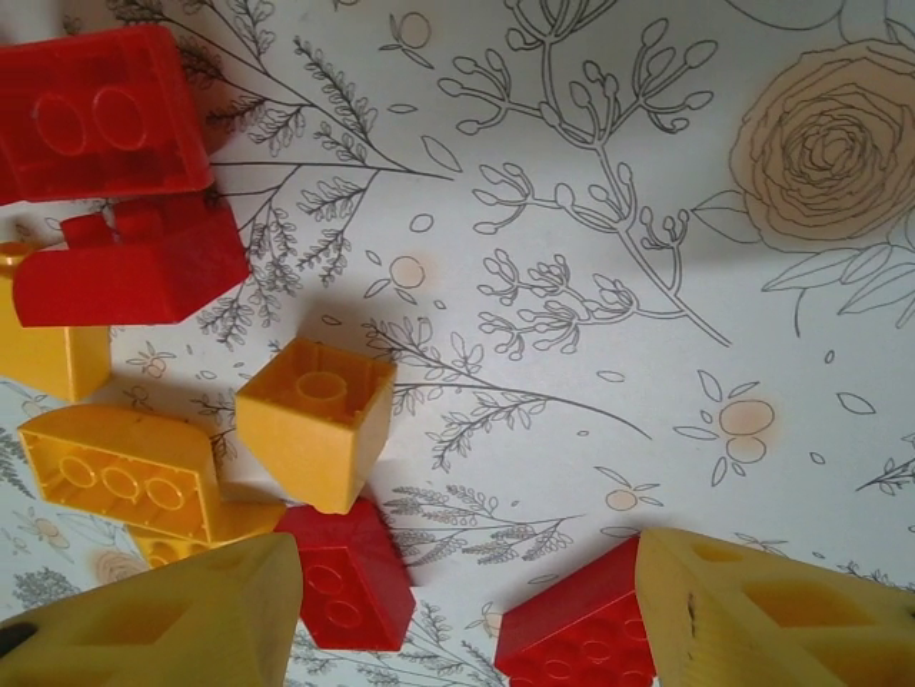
How far away from the fingertips is the orange lego at pixel (312, 414)?
A. 1.4 inches B. 2.3 inches
B. 2.3 inches
How far is it from the fingertips to the red lego at pixel (576, 636)?
A. 5.3 inches B. 3.7 inches C. 10.8 inches D. 7.5 inches
B. 3.7 inches
